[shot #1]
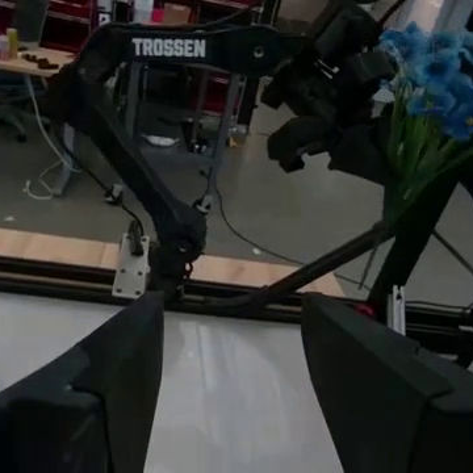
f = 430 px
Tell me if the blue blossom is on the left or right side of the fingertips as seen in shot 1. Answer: right
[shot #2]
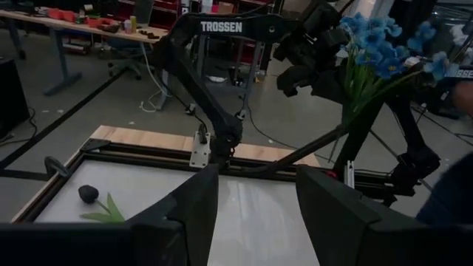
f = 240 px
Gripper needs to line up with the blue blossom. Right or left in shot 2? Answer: right
